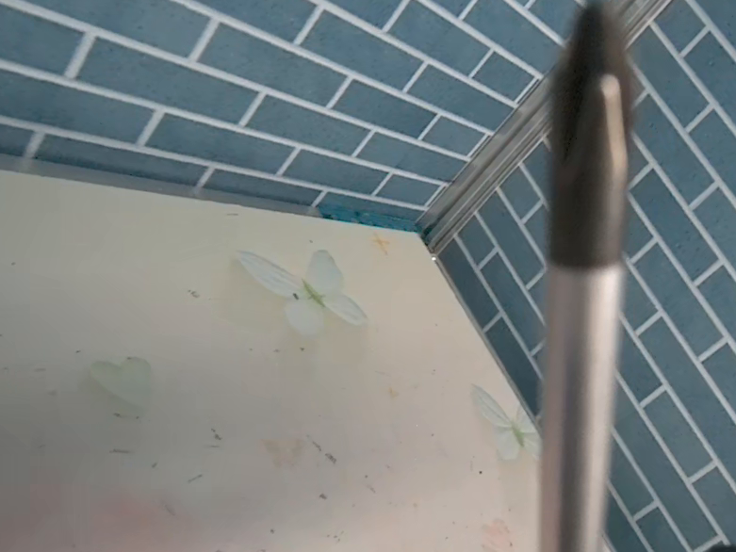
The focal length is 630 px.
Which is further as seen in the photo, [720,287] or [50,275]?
[720,287]

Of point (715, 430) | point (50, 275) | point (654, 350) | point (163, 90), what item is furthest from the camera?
point (654, 350)

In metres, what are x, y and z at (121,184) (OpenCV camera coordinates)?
(-0.168, -0.059, 0.546)

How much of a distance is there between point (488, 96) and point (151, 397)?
424mm

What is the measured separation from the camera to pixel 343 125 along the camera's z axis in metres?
0.619

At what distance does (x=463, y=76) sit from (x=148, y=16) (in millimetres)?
275

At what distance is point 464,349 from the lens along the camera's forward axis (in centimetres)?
66.4

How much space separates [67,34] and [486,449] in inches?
16.44

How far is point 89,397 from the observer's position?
407 mm

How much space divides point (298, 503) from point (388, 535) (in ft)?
0.224

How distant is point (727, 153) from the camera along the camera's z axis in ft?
1.882

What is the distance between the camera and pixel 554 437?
2.11 inches

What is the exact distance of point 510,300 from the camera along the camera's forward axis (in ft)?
2.387

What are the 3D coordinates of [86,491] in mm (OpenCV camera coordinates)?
(-135, 105, 372)

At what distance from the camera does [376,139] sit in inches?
25.69

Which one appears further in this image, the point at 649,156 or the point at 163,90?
the point at 649,156

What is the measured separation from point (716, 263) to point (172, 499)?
505 mm

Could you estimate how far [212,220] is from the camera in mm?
569

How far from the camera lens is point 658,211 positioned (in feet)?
2.039

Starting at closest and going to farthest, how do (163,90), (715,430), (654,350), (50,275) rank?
(50,275) < (163,90) < (715,430) < (654,350)

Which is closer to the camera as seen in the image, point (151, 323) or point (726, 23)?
point (151, 323)

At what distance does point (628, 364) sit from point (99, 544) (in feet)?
1.622

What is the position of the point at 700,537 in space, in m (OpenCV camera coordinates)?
(0.339, 0.255, 0.573)
